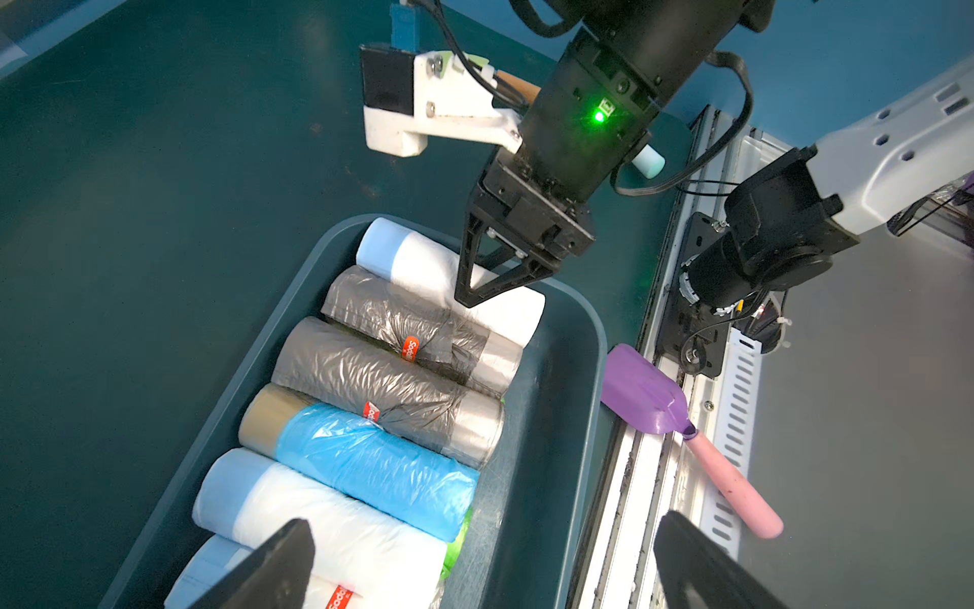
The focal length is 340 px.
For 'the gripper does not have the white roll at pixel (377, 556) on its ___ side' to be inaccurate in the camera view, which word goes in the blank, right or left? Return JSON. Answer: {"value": "left"}
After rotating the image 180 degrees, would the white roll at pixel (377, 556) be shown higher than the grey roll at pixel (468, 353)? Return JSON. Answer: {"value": "yes"}
